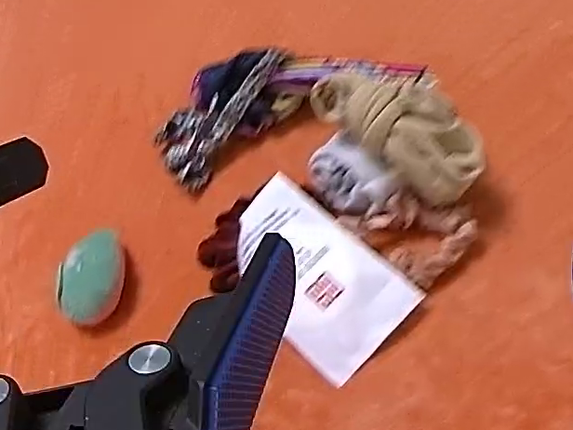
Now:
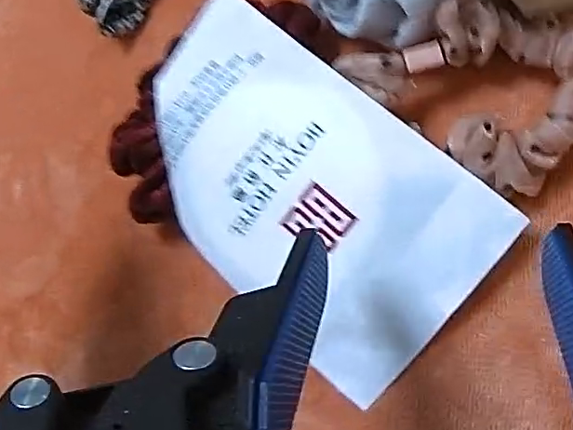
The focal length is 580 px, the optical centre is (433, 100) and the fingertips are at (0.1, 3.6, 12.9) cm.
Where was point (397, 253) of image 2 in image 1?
[359, 308]
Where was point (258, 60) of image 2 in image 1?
[297, 212]
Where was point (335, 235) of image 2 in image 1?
[329, 299]
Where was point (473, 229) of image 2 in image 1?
[398, 300]
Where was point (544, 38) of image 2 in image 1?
[440, 216]
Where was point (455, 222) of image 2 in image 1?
[389, 296]
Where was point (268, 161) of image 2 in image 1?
[303, 263]
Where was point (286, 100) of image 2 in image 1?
[312, 233]
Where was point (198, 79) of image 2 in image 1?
[265, 220]
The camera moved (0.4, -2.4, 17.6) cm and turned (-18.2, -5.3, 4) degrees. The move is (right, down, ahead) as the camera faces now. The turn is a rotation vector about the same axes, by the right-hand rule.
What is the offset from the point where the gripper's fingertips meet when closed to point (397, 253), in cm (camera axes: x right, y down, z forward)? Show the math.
Match in image 1: (359, 308)
Lens distortion: too large to triangulate
Estimated depth ≈ 14.3 cm
Right of the camera = (x − centre x) × depth ÷ focal length = (397 − 433) × 14.3 ÷ 580 = -0.9 cm
Down from the camera = (y − centre y) × depth ÷ focal length = (253 − 100) × 14.3 ÷ 580 = 3.8 cm
From the fingertips = (right, down, depth) − fingertips = (-0.9, 3.8, 14.3) − (0.1, 3.6, 12.9) = (-1.0, 0.2, 1.4) cm
Between the fingers? maybe
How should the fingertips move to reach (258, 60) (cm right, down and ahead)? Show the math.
Match in image 1: (297, 212)
Lens distortion: small
Without the rotation = (297, 212) rotated by (18.2, 5.3, -4) degrees = (356, 33)
Disparity in x = 356 − 258 = 98 px
Pixels from centre = 356 − 433 = -77 px
Depth = (focal length × move right − pixels from centre × move ahead) ÷ disparity = (580 × 0.4 − (-77) × 17.6) ÷ 98 = (232 − (-1355.2)) ÷ 98 = 1587.2 ÷ 98 = 16.2 cm
Right of the camera ≈ -5.1 cm
Down from the camera ≈ -1.2 cm
From the fingertips = (right, down, depth) − fingertips = (-5.1, -1.2, 16.2) − (0.1, 3.6, 12.9) = (-5.2, -4.8, 3.3) cm
Between the fingers? no
